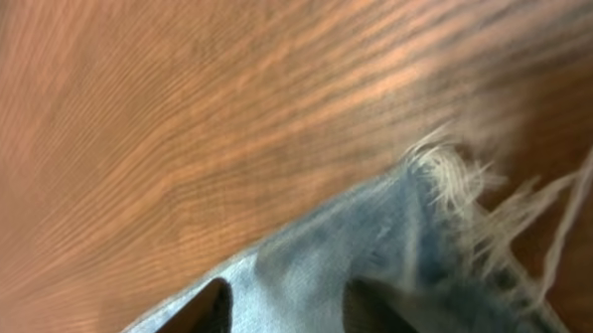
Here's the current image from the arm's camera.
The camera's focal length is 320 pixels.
[request] Could you tell me how far to the left or right the denim at column 375, row 237 is from the fingers?
[reply] right: 25 millimetres
[request] Where is the denim at column 375, row 237 vertically relative to where my hand is pointing, in the wrist camera image?
[reply] up: 19 millimetres
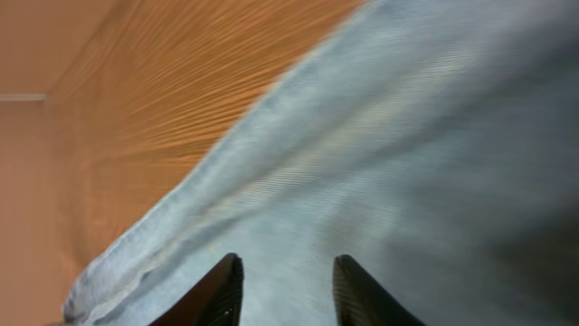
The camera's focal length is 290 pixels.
[request] Could you tell me how far to the left or right the denim at column 396, row 162 is from the fingers?
[reply] right: 45 millimetres
[request] Where is the denim at column 396, row 162 vertically relative to where my hand is pointing, in the wrist camera image?
[reply] up: 21 millimetres
